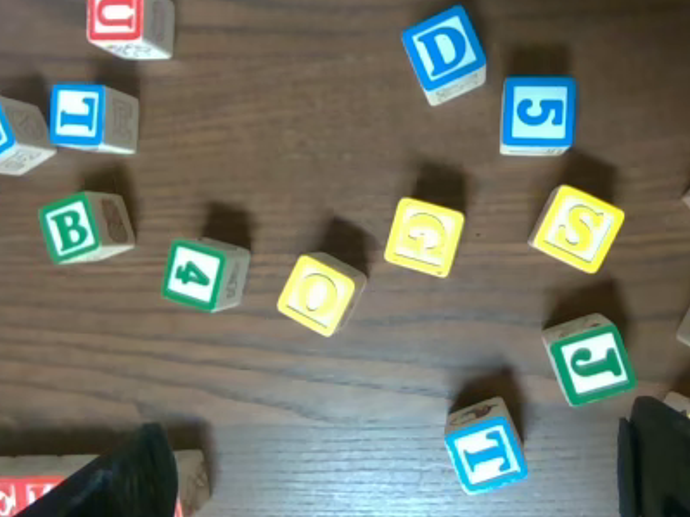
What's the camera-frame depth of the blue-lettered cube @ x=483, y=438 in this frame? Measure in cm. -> 25.2 centimeters
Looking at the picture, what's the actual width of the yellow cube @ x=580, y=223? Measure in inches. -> 1.3 inches
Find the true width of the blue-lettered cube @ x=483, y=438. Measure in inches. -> 1.2 inches
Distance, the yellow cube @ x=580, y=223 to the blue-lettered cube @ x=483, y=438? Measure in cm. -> 10.4 centimeters
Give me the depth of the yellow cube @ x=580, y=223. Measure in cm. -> 24.2 centimeters
